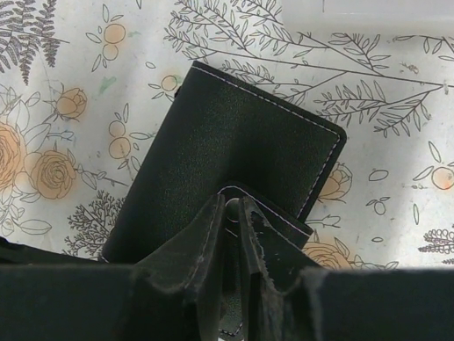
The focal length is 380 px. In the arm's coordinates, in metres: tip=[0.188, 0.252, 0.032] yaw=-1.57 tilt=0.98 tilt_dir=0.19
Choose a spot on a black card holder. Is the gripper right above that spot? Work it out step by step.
Black card holder: pixel (238, 136)
Going straight down, the gripper lands at: (232, 205)
Error right in the image ~ 0.000 m
Error up in the image ~ 0.028 m
Image right, in the arm's axes = (cos(yaw), sin(yaw)) = (cos(-1.57), sin(-1.57)) = (0.001, -1.000)
Image up, in the arm's axes = (-sin(yaw), cos(yaw)) = (1.000, 0.001)
Move = error right * image right + error up * image up = 0.000 * (0.001, -1.000) + 0.028 * (1.000, 0.001) = (0.028, 0.000) m
Goal = tip + move = (0.188, 0.252) + (0.028, 0.000) = (0.216, 0.252) m
Distance to move = sqrt(0.028**2 + 0.000**2) = 0.028 m
Lined up (within 0.02 m)? 0.028 >= 0.02, so no
